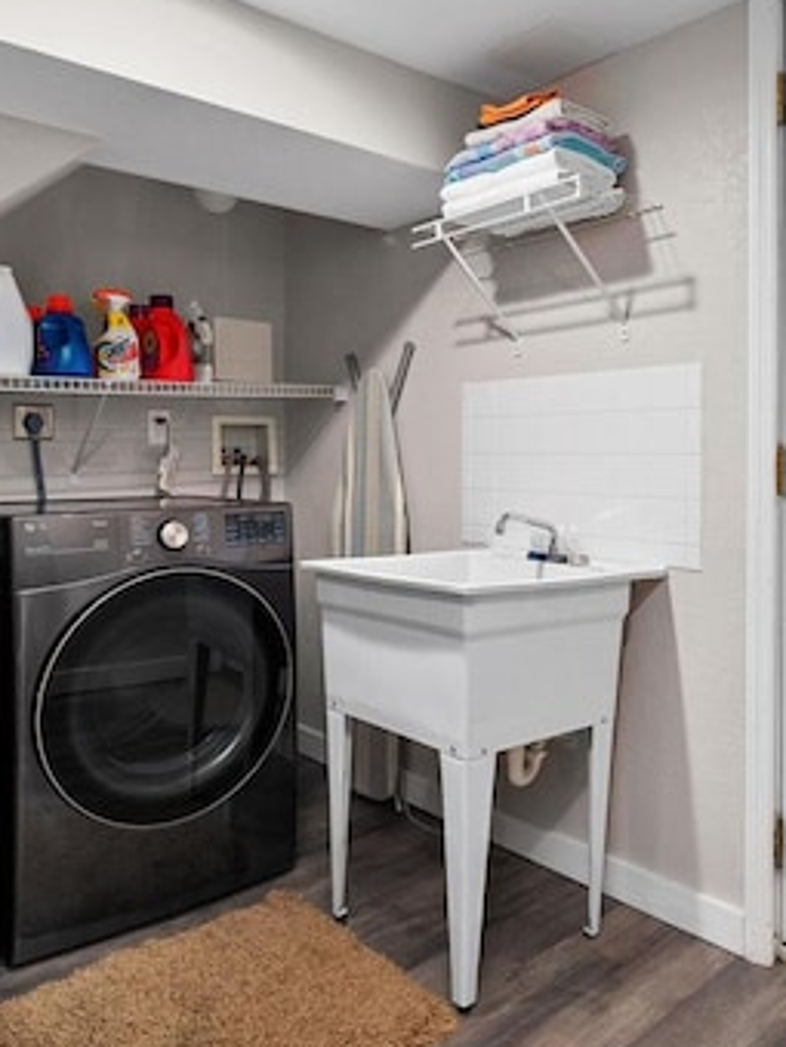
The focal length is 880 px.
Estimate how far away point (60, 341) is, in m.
2.39
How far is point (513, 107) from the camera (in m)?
2.07
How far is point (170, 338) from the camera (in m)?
2.69
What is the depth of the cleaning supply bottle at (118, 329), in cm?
249.4
